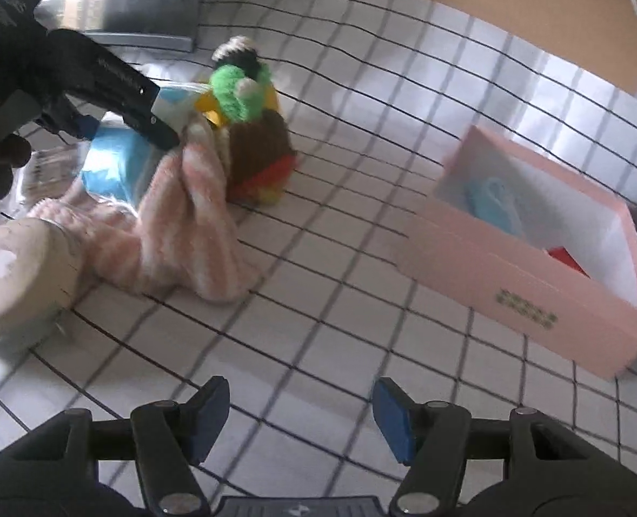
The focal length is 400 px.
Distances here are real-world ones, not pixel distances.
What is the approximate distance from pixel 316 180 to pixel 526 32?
29.0 centimetres

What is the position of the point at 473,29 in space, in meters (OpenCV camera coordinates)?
(0.172, -0.256, 0.372)

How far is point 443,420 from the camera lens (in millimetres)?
79

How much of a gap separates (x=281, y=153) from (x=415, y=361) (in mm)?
178

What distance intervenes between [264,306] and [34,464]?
0.20 meters

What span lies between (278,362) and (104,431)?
0.515 ft

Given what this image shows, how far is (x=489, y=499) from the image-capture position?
53 millimetres

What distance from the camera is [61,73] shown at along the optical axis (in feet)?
0.62

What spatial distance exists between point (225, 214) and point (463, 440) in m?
0.21

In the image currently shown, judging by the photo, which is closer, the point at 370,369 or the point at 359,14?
the point at 370,369

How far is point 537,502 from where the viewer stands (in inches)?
1.99

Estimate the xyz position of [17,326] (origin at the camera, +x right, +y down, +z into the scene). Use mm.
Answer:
(-166, 33, 175)

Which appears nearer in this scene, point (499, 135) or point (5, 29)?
point (5, 29)

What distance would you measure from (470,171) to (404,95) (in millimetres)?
113

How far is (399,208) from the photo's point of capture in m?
0.35

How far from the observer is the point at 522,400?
0.23 m

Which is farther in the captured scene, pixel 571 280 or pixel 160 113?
pixel 160 113

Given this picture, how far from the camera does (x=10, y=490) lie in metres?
0.04

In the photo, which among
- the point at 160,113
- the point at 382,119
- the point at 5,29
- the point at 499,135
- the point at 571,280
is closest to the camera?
the point at 5,29

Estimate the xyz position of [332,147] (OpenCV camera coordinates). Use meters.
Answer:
(0.015, -0.120, 0.425)

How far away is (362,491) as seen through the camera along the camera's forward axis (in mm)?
175

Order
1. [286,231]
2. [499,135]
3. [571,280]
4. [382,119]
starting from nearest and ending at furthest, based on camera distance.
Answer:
1. [571,280]
2. [286,231]
3. [499,135]
4. [382,119]

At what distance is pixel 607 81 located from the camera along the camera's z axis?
1.000 ft
